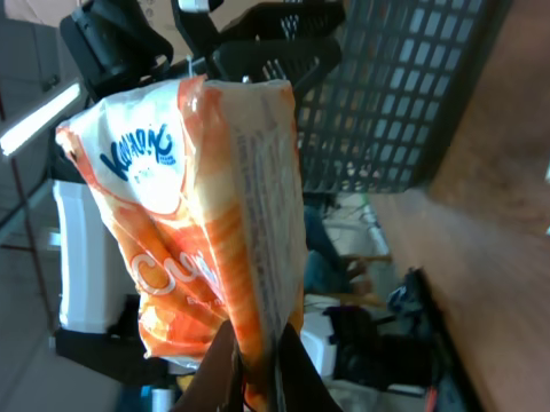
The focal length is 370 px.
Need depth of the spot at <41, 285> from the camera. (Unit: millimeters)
3848 mm
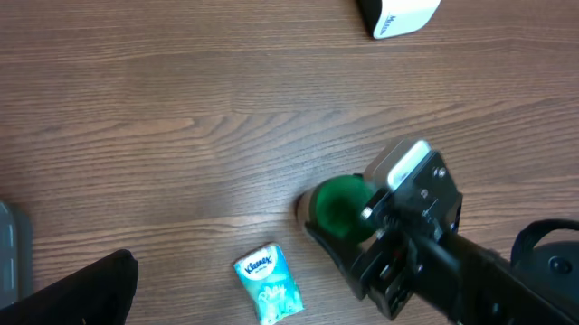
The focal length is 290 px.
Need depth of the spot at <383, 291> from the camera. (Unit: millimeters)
202 mm
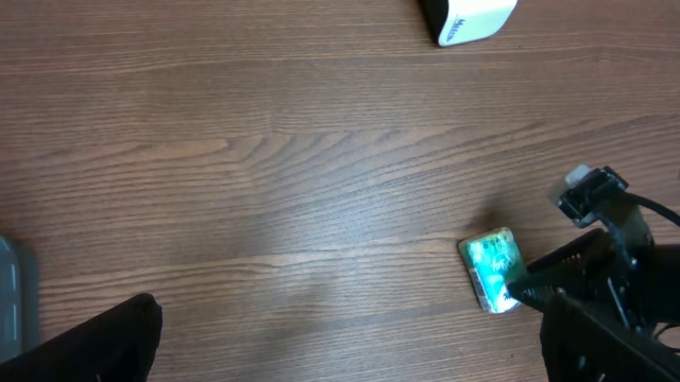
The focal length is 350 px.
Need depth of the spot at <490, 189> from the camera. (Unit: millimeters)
389 mm
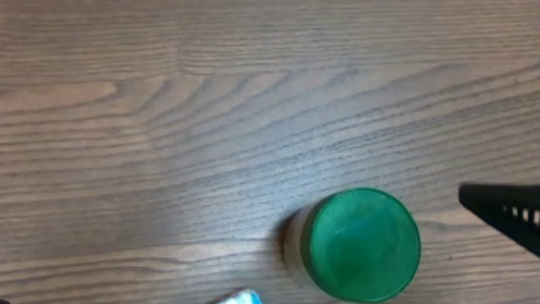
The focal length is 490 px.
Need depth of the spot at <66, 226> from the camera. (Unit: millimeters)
332 mm
